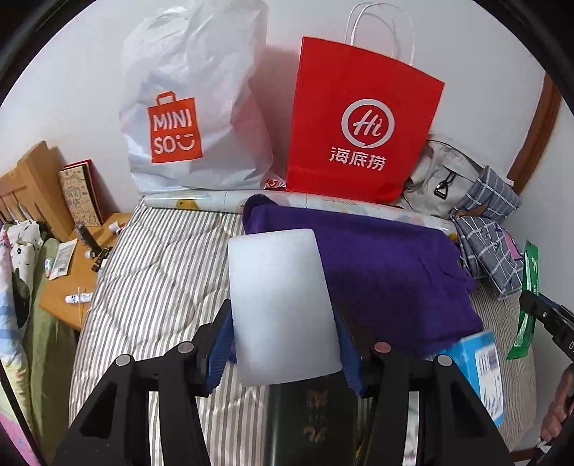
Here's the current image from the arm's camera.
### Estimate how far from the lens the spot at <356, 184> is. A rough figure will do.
0.37 meters

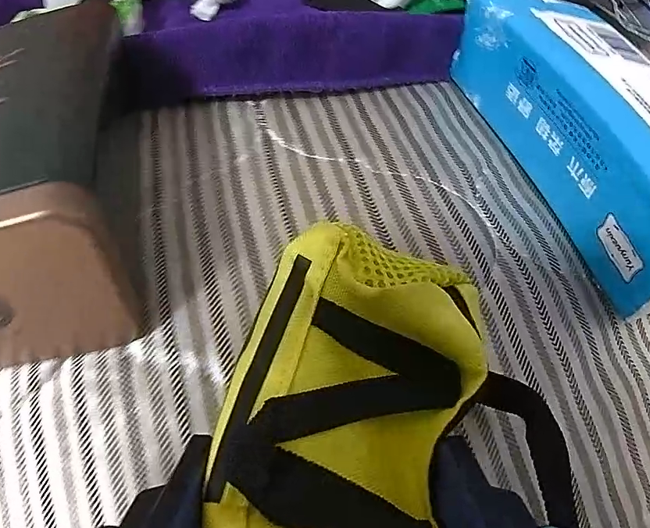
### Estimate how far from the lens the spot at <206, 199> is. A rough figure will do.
0.18 meters

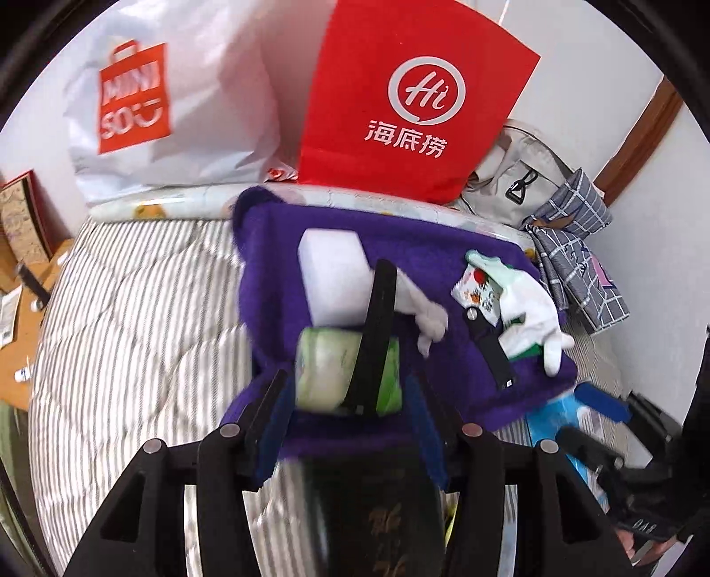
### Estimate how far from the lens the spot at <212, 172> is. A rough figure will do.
0.22 meters

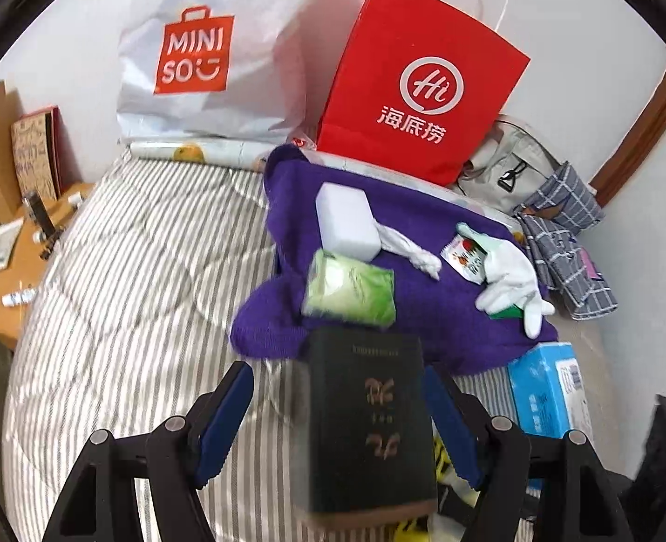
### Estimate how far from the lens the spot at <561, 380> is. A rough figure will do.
0.21 meters

